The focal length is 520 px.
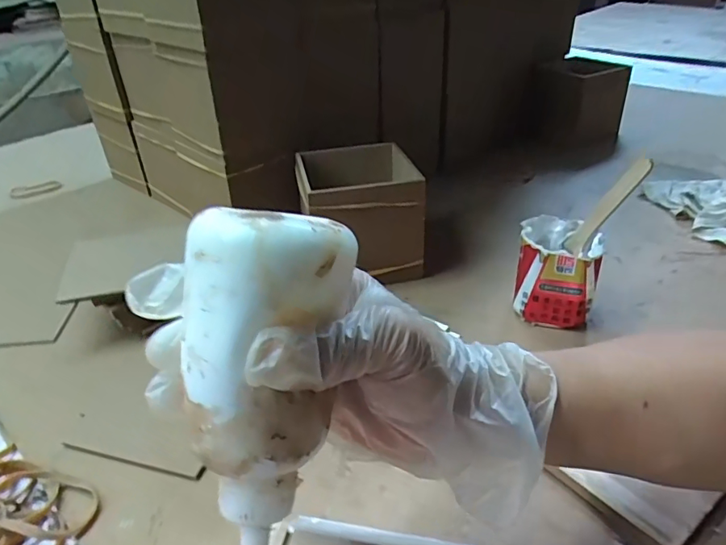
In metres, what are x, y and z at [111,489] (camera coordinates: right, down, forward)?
(-0.160, 0.139, 0.332)

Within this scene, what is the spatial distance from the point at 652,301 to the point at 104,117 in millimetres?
686

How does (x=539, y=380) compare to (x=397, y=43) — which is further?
(x=397, y=43)

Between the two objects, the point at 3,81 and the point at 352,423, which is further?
the point at 3,81

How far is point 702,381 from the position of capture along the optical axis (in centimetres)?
25.0

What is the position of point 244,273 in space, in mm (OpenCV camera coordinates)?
(-38, 0, 166)

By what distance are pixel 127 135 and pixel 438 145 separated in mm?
439

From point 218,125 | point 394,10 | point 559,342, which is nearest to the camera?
point 559,342

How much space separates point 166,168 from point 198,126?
4.98 inches

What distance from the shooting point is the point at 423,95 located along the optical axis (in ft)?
2.373

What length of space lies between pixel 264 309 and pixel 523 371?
12.9 cm

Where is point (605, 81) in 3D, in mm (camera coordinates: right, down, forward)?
(399, -315, 855)

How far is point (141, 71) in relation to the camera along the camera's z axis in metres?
0.576

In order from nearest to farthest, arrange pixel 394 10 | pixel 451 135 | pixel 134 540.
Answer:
pixel 134 540, pixel 394 10, pixel 451 135

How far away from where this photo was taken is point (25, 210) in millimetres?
706

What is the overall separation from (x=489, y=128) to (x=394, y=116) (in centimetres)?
22.9

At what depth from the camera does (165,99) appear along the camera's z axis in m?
0.565

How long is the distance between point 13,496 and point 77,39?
0.530 m

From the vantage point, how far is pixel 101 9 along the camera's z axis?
565 mm

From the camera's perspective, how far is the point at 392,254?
51.1 cm

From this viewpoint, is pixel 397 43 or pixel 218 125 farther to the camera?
pixel 397 43

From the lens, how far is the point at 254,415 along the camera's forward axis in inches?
6.94

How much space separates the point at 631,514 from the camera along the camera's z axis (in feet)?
0.996
